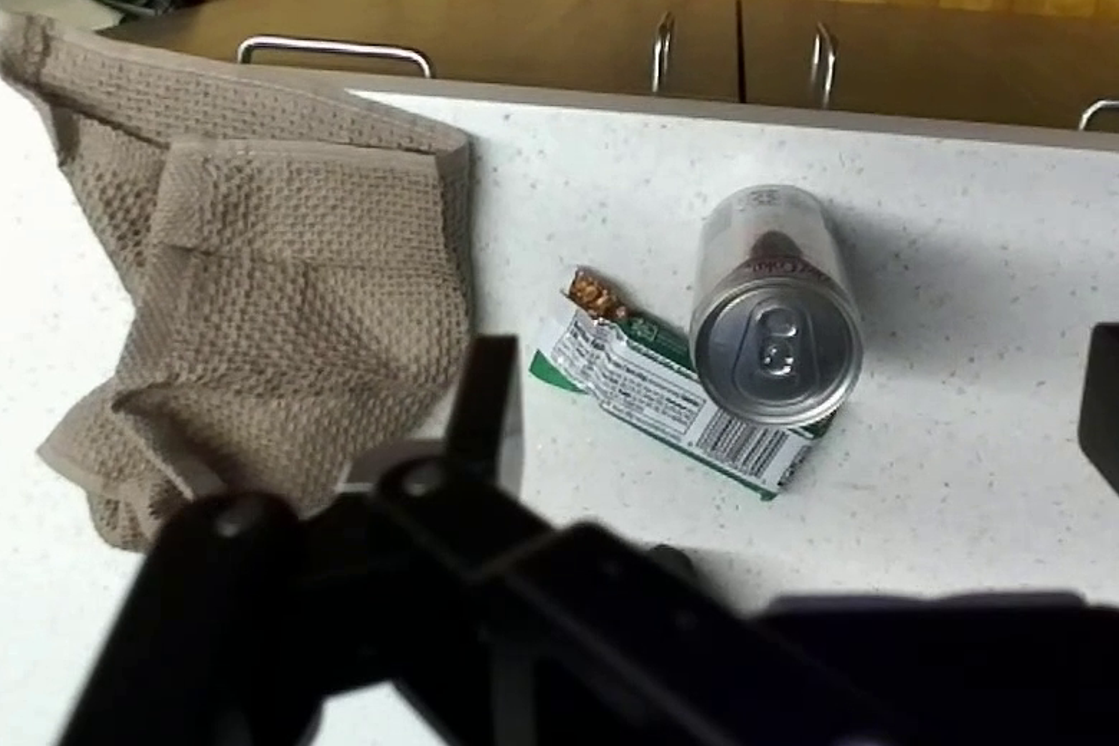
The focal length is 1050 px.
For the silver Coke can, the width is 5.3 centimeters.
